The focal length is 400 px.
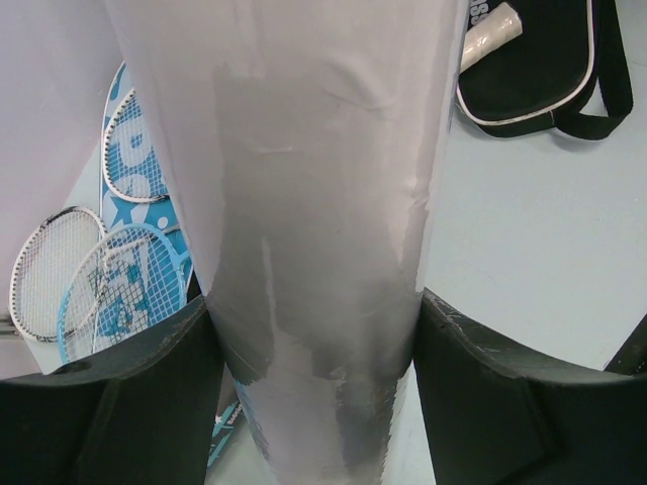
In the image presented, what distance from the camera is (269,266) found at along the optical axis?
8.7 cm

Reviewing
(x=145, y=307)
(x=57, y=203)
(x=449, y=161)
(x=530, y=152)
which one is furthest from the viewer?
(x=57, y=203)

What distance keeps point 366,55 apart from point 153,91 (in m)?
0.039

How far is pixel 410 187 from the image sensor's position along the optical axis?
83mm

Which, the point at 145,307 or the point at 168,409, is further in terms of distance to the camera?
the point at 145,307

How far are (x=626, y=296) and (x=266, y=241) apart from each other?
31.1 centimetres

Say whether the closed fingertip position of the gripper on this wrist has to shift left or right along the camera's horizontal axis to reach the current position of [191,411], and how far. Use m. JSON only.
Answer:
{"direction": "left", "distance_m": 0.032}

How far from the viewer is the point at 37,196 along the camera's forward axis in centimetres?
61.9

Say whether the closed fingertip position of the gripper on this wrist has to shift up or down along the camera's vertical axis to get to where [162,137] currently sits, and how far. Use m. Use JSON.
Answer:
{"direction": "up", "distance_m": 0.039}

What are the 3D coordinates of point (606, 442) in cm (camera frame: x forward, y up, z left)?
(4.9, -2.5, -3.5)

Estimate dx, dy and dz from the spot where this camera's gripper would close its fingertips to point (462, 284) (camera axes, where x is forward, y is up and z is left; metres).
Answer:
(0.191, -0.016, -0.119)

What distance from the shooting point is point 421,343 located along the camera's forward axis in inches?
4.88

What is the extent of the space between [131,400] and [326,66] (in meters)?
0.065

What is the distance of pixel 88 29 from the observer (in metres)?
0.552

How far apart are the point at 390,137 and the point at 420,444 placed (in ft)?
1.079

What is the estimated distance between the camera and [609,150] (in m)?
0.307

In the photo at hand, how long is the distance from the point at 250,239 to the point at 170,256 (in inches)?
16.53

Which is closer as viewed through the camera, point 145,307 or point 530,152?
point 530,152

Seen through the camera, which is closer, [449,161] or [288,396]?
[288,396]

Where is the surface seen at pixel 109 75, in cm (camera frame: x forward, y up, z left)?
(60.1, 26.2, 33.4)

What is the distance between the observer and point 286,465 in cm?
14.9

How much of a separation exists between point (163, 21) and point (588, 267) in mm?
334

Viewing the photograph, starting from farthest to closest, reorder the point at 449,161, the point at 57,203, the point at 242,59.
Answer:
the point at 57,203
the point at 449,161
the point at 242,59

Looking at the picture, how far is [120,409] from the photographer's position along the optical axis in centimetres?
6.4

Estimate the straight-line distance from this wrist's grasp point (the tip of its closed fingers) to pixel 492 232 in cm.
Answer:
23.7

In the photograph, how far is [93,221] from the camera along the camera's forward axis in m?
0.572

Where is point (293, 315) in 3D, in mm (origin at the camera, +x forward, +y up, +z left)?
(96, -17, 8)
